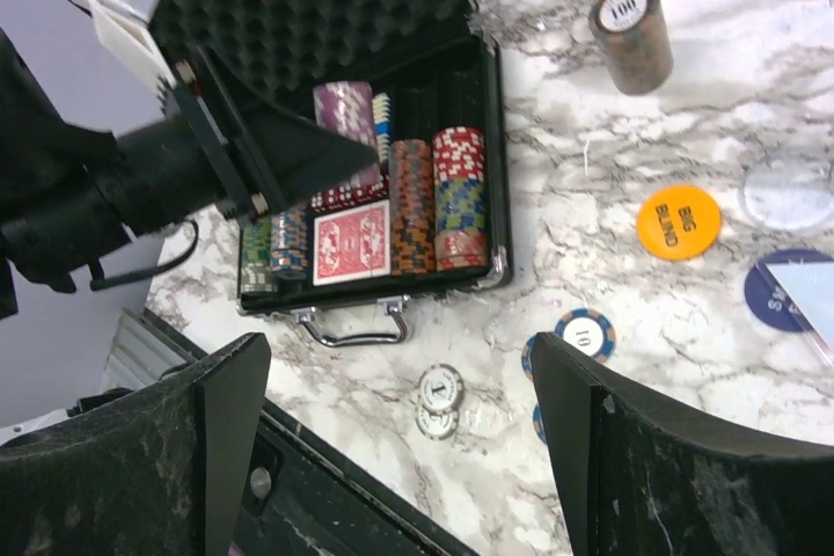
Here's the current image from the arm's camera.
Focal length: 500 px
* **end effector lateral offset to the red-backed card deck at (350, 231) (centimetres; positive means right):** -5.6
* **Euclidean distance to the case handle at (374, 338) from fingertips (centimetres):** 29.6
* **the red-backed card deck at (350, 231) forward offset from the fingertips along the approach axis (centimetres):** 24.3
